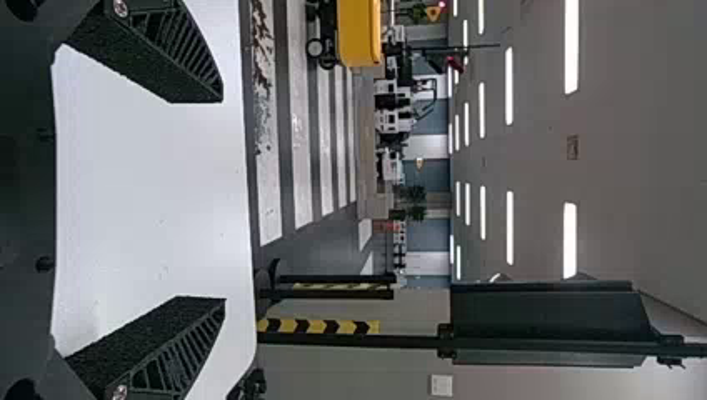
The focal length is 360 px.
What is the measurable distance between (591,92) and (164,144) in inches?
154.92

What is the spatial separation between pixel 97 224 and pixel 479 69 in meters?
8.942

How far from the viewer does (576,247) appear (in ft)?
12.131

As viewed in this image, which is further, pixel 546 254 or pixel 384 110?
pixel 384 110

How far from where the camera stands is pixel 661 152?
245.5 cm

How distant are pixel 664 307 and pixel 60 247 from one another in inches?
123.15

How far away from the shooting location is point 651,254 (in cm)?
255.4

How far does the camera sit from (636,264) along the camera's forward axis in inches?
106.68

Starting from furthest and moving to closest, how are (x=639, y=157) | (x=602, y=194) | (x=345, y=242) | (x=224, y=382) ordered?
(x=345, y=242), (x=602, y=194), (x=639, y=157), (x=224, y=382)

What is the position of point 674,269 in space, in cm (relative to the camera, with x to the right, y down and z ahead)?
(205.0, 46.1, 233.5)

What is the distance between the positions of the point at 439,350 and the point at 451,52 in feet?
19.011

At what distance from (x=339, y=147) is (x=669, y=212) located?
3.621m

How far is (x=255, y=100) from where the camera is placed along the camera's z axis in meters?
2.384

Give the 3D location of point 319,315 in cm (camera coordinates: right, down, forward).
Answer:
(-26.4, 77.7, 239.1)

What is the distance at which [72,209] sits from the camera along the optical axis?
0.962 feet

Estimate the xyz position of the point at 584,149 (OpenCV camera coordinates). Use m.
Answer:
(2.195, -0.481, 3.506)

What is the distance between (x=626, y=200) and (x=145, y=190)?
3.391 metres

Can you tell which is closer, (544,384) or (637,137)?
(544,384)

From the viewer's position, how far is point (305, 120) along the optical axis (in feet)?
11.474

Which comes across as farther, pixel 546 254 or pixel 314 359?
pixel 546 254

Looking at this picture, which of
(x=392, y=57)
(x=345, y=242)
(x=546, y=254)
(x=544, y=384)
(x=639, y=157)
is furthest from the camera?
(x=392, y=57)

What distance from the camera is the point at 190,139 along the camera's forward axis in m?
0.451

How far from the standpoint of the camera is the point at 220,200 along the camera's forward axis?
520 mm
